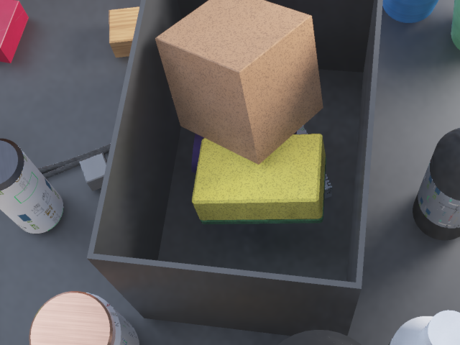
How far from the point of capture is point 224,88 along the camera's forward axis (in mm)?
614

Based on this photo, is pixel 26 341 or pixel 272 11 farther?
pixel 26 341

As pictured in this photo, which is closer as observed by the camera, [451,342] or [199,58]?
[451,342]

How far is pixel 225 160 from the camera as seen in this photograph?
66.9 cm

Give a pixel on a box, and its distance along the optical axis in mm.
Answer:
(243, 74), 589 mm

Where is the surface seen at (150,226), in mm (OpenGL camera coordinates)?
(-77, -52, -739)

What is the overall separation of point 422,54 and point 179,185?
30.6 centimetres

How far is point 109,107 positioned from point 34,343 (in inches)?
11.87

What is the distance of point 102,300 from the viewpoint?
684 millimetres

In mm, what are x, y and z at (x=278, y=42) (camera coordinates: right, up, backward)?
(38, 103, -606)

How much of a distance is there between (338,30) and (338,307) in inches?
11.99

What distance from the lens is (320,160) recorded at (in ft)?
2.13

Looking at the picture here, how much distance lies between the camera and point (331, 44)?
80.0cm

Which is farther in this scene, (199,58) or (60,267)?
(60,267)

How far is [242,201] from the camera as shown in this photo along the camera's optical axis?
642 millimetres

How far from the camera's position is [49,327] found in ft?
2.16

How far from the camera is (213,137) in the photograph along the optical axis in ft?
2.22

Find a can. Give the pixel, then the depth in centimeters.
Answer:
(26, 192), 72.0 centimeters

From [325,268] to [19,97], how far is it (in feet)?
1.31
